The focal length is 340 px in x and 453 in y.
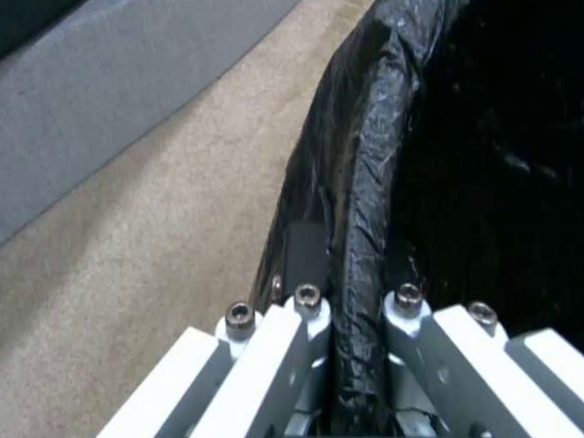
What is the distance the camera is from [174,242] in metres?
0.475

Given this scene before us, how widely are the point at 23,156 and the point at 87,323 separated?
6.51 inches

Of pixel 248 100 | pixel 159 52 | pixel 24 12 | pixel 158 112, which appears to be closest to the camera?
pixel 24 12

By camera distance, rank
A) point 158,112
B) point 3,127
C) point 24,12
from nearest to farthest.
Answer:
point 24,12 < point 3,127 < point 158,112

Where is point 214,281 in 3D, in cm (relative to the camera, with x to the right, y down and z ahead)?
(-10.3, 6.3, 45.6)

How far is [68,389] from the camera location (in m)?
0.384

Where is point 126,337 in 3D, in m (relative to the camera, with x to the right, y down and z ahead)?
(-0.200, 0.108, 0.415)

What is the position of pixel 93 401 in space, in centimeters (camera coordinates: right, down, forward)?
(-22.1, 15.3, 38.1)

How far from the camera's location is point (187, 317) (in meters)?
0.432

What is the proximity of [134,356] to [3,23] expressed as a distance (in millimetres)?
285

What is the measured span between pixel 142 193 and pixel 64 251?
0.367 ft

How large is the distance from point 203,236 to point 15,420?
250 millimetres

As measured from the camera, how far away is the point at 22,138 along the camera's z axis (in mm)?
390

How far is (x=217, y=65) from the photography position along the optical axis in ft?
1.960

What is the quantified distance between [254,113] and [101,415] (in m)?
0.401

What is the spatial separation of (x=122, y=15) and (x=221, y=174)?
204 millimetres

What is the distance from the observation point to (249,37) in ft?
2.086

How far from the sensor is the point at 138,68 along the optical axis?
46.9 centimetres

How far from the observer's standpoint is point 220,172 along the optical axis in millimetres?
534

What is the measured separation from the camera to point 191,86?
1.871 ft

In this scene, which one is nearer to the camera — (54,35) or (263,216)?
(54,35)

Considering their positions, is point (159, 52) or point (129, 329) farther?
point (159, 52)

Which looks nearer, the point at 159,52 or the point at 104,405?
the point at 104,405
